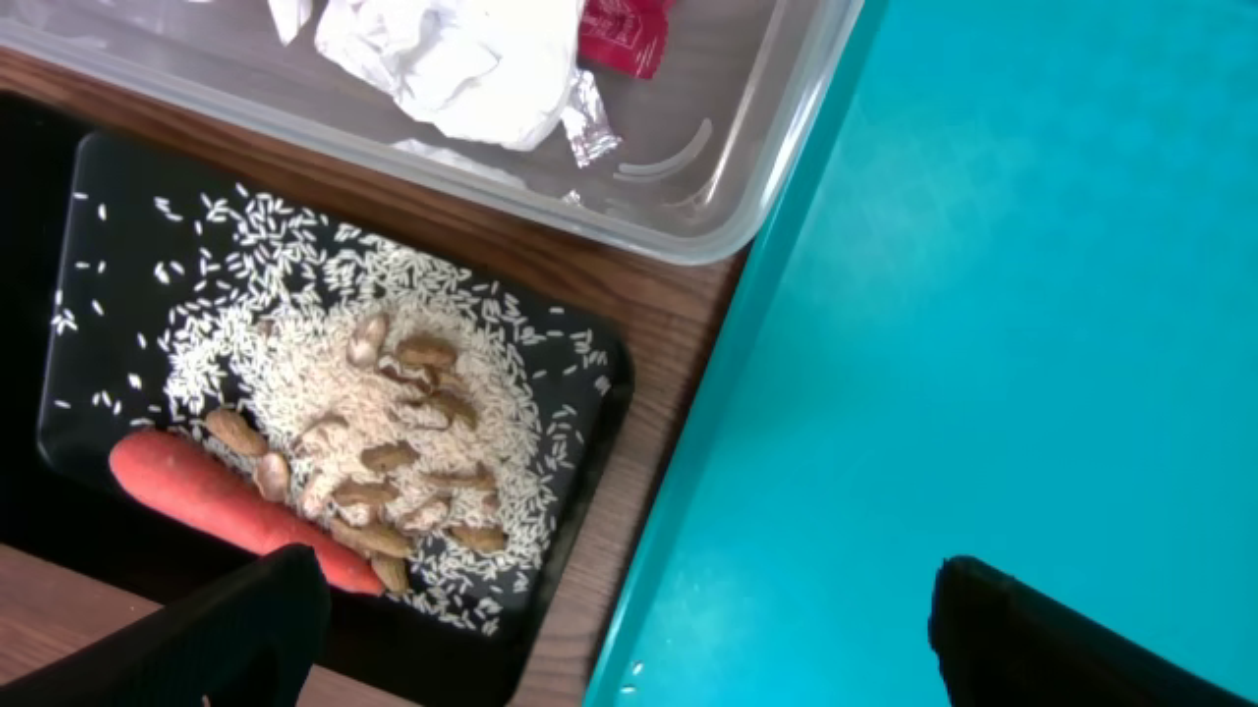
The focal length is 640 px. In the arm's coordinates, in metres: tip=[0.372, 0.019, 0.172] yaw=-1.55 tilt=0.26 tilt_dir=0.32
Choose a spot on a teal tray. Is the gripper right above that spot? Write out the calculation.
Teal tray: pixel (979, 385)
Going straight down, the gripper lands at: (664, 350)
Offset right in the picture ≈ 0.129 m
Offset up in the picture ≈ -0.012 m
Picture right, in the arm's axes = (cos(yaw), sin(yaw)) = (cos(-1.55), sin(-1.55)) = (0.021, -1.000)
Picture up, in the arm's axes = (-sin(yaw), cos(yaw)) = (1.000, 0.021)
Move = offset right * picture right + offset up * picture up = 0.129 * (0.021, -1.000) + (-0.012) * (1.000, 0.021) = (-0.009, -0.129) m
Target = tip + move = (0.372, 0.019) + (-0.009, -0.129) = (0.363, -0.110) m
Distance to move = sqrt((-0.009)^2 + (-0.129)^2) = 0.129 m
Lined up (within 0.02 m)? 0.129 >= 0.02, so no
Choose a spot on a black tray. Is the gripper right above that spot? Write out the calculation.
Black tray: pixel (71, 519)
Going straight down, the gripper lands at: (664, 350)
Offset right in the picture ≈ -0.280 m
Offset up in the picture ≈ -0.086 m
Picture right, in the arm's axes = (cos(yaw), sin(yaw)) = (cos(-1.55), sin(-1.55)) = (0.021, -1.000)
Picture up, in the arm's axes = (-sin(yaw), cos(yaw)) = (1.000, 0.021)
Move = offset right * picture right + offset up * picture up = -0.280 * (0.021, -1.000) + (-0.086) * (1.000, 0.021) = (-0.092, 0.278) m
Target = tip + move = (0.372, 0.019) + (-0.092, 0.278) = (0.280, 0.297) m
Distance to move = sqrt((-0.092)^2 + 0.278^2) = 0.293 m
Lined up (within 0.02 m)? 0.293 >= 0.02, so no
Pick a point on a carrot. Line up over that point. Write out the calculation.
Carrot: pixel (177, 480)
Going straight down, the gripper lands at: (664, 350)
Offset right in the picture ≈ -0.213 m
Offset up in the picture ≈ -0.060 m
Picture right, in the arm's axes = (cos(yaw), sin(yaw)) = (cos(-1.55), sin(-1.55)) = (0.021, -1.000)
Picture up, in the arm's axes = (-sin(yaw), cos(yaw)) = (1.000, 0.021)
Move = offset right * picture right + offset up * picture up = -0.213 * (0.021, -1.000) + (-0.060) * (1.000, 0.021) = (-0.064, 0.212) m
Target = tip + move = (0.372, 0.019) + (-0.064, 0.212) = (0.308, 0.231) m
Distance to move = sqrt((-0.064)^2 + 0.212^2) = 0.221 m
Already lined up (within 0.02 m)? 0.221 >= 0.02, so no
